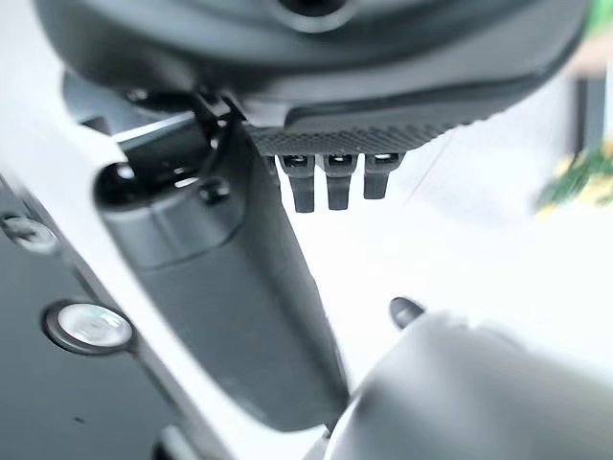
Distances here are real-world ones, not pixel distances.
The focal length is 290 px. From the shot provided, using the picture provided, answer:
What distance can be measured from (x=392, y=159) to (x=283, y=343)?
0.084m

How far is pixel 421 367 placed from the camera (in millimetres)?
120

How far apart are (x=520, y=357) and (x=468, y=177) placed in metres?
0.479

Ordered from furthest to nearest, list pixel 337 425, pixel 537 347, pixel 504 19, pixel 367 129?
pixel 537 347 → pixel 337 425 → pixel 367 129 → pixel 504 19

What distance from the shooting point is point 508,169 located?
519mm

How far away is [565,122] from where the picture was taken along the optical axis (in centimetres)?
49.6

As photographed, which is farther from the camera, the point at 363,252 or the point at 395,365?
the point at 363,252

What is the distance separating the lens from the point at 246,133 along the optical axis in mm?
66

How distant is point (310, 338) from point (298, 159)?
0.072 meters

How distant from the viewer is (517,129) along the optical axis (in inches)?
20.46

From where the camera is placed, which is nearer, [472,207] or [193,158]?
[193,158]

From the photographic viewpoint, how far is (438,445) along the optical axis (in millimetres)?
95

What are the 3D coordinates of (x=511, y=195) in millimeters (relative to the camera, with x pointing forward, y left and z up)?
(513, -368, 75)

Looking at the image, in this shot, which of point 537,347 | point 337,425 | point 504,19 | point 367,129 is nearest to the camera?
point 504,19

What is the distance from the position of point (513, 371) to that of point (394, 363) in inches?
2.04

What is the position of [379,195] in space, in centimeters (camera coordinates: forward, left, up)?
(15.2, -3.9, 2.3)

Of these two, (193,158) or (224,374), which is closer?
(193,158)

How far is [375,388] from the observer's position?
96 mm

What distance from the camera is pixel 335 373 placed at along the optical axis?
0.100 meters

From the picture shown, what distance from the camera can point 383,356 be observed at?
0.436 ft

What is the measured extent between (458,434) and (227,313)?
0.090m

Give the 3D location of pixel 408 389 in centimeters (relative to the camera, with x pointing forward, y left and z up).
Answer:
(8.9, -3.2, -4.7)
